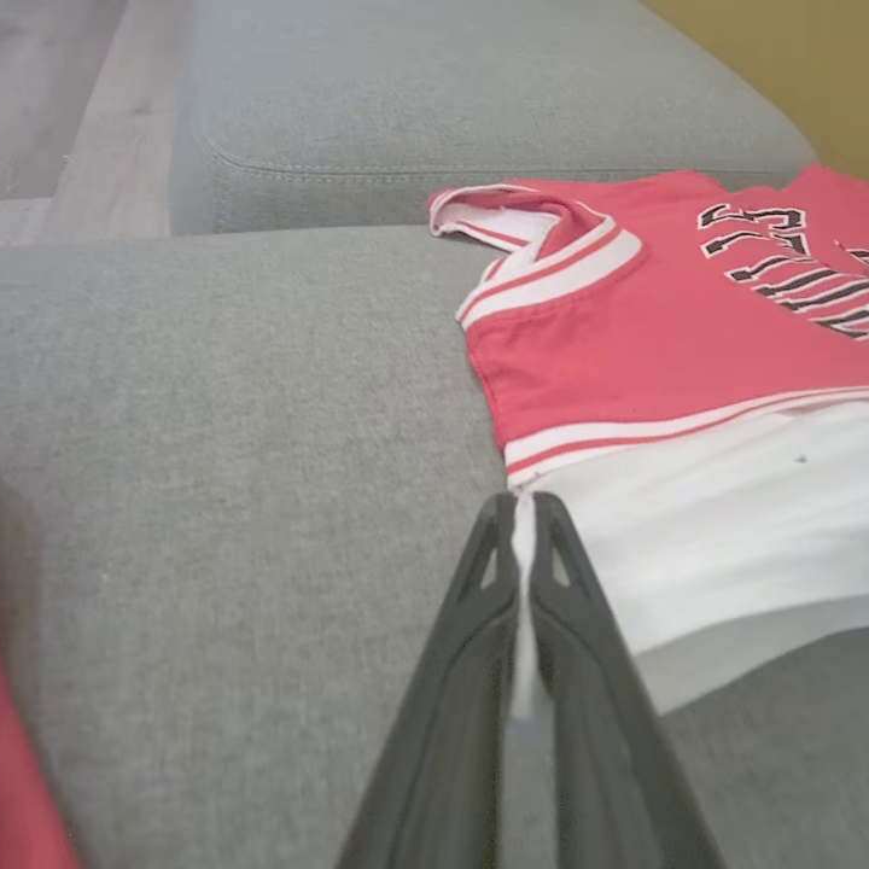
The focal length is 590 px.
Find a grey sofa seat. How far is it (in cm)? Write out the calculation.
Pixel: (540, 88)
Endpoints: (181, 117), (783, 117)
Size in the image = 783 − 181 = 602 px
True size ≈ 51.5 cm
Distance = focal length × true size ÷ size in the image = 590 × 51.5 ÷ 602 = 50.5 cm
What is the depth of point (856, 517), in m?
0.133
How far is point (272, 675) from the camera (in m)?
0.136
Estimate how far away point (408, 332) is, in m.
0.223
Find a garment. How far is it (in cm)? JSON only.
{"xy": [818, 369], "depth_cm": 19.1}
